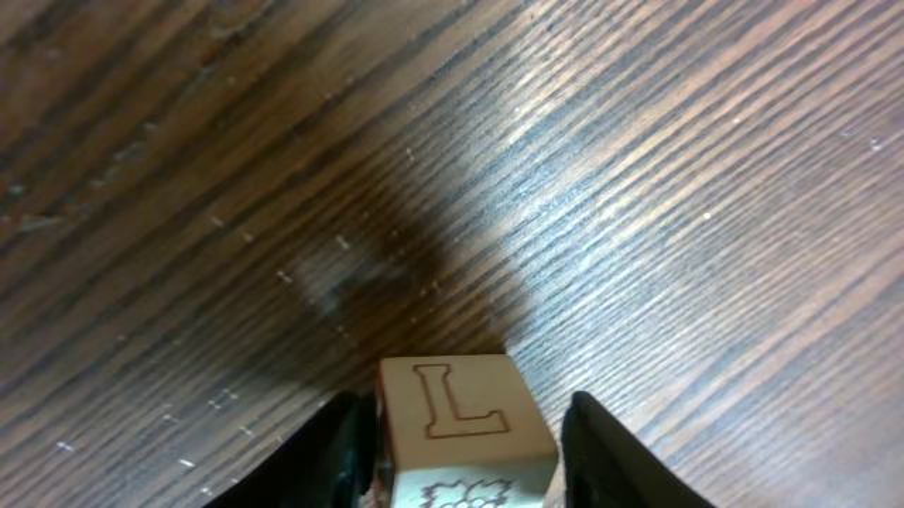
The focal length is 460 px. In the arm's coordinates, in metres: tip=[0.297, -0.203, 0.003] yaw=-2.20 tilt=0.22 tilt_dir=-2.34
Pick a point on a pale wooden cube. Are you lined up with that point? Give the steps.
Pale wooden cube: at (469, 446)
Where the gripper would land: (448, 417)
Gap right in the image ≈ 0.001 m
Gap up in the image ≈ 0.007 m (measured parallel to the ground, though from here the point appears below the landing spot)
Image right, in the arm's axes = (cos(yaw), sin(yaw)) = (cos(-2.20), sin(-2.20)) = (-0.589, -0.808)
Image up, in the arm's axes = (-sin(yaw), cos(yaw)) = (0.808, -0.589)
Move = gap right · image right + gap up · image up = 0.001 · (-0.589, -0.808) + 0.007 · (0.808, -0.589) = (0.005, -0.005) m
New position = tip + move = (0.297, -0.203) + (0.005, -0.005) = (0.302, -0.208) m
Length of the move = √(0.005² + (-0.005)²) = 0.007 m
Lined up (within 0.02 m)? 0.007 < 0.02, so yes
